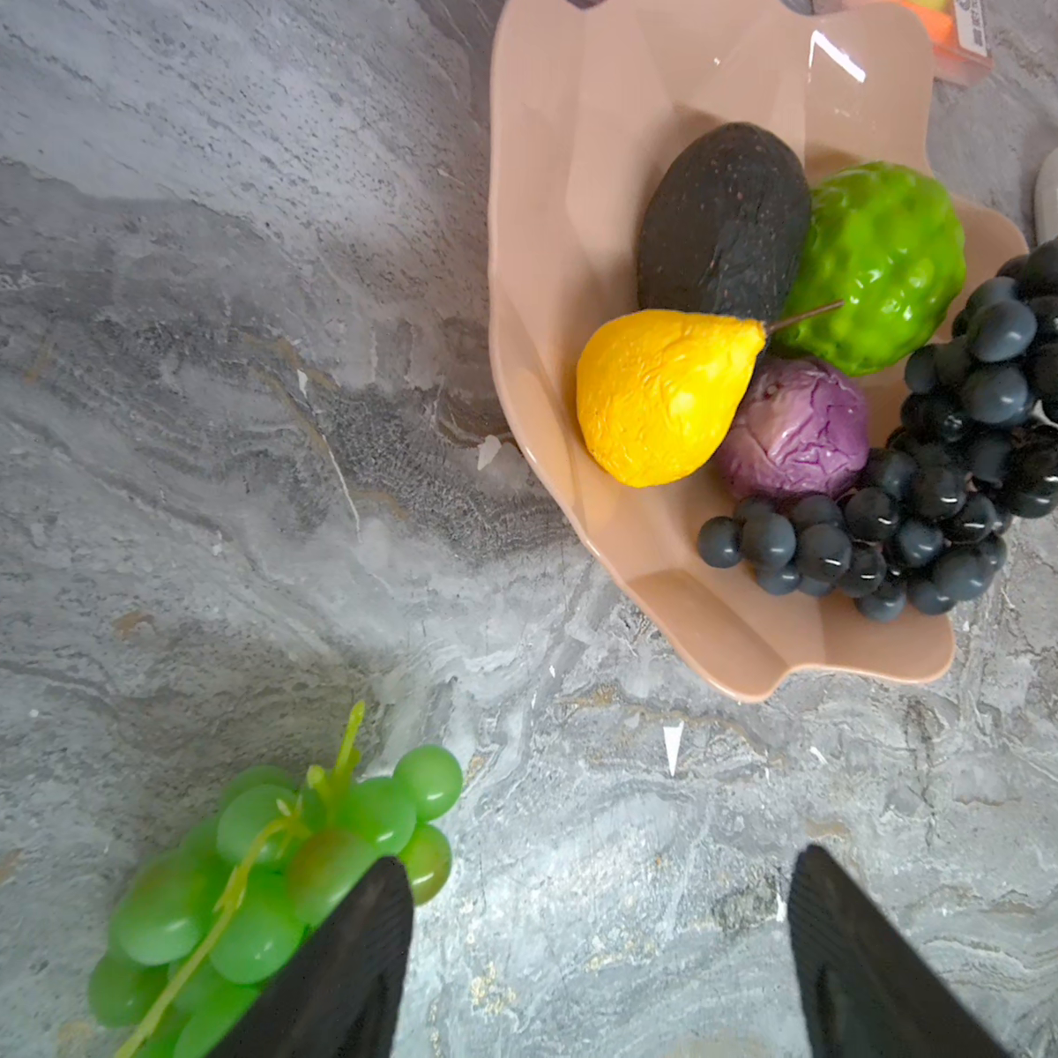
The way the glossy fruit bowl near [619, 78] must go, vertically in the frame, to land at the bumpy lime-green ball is down.
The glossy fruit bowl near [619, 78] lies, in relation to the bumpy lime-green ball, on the left side of it in the image.
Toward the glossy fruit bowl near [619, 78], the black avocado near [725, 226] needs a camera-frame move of 3 centimeters to the left, 5 centimeters up and 0 centimeters forward.
